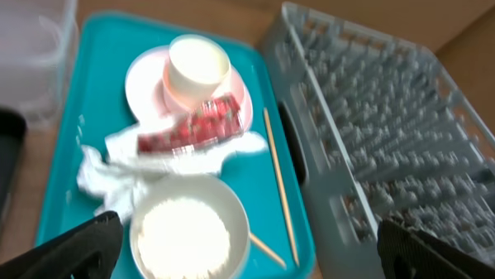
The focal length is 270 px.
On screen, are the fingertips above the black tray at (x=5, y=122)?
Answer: No.
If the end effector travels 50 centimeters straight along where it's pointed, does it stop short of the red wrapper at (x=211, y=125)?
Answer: No.
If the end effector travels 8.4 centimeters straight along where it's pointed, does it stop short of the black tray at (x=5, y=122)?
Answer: Yes.
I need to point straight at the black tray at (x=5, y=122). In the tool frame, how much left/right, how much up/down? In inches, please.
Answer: It's 9.6 inches to the left and 1.4 inches down.
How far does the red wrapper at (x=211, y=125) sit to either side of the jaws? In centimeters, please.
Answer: Estimate: 4.7 centimeters to the left.
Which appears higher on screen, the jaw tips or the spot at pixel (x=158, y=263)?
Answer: In the photo, the jaw tips appear higher than the spot at pixel (x=158, y=263).
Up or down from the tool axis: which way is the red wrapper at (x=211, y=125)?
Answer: You'd move down.
